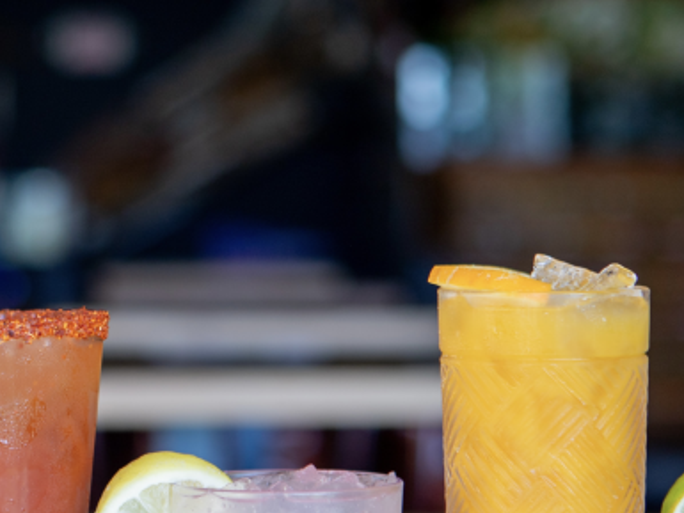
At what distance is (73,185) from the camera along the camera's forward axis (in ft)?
34.2

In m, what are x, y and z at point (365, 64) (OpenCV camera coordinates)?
(0.14, -1.23, 10.05)

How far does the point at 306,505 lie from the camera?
2.35 ft

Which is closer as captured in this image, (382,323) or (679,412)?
(382,323)

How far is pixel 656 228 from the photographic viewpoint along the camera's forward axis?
804 centimetres

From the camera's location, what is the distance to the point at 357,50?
33.0 feet

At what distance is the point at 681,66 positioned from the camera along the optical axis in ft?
30.4

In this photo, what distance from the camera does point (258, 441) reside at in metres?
3.64

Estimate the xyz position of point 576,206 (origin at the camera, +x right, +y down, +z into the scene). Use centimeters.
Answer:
(118, -25, 804)

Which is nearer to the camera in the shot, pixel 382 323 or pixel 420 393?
pixel 420 393

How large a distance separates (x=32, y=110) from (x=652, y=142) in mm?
4385

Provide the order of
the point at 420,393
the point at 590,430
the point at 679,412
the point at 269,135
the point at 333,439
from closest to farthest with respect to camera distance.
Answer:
1. the point at 590,430
2. the point at 420,393
3. the point at 333,439
4. the point at 679,412
5. the point at 269,135

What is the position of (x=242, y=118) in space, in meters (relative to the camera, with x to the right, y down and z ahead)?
(-0.68, -0.94, 10.52)

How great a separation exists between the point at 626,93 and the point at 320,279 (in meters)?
3.53

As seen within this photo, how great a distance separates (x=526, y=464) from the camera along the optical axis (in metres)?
0.73

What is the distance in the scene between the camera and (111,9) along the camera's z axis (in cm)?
1066

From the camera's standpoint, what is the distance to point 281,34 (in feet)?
34.4

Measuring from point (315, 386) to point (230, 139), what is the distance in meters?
7.79

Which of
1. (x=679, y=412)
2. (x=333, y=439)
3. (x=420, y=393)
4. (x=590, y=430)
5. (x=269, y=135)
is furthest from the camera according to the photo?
(x=269, y=135)

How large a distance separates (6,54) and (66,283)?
3.85 meters

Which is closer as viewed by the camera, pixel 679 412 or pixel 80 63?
pixel 679 412

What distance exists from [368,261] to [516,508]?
952cm

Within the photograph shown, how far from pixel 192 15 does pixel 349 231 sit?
1847 millimetres
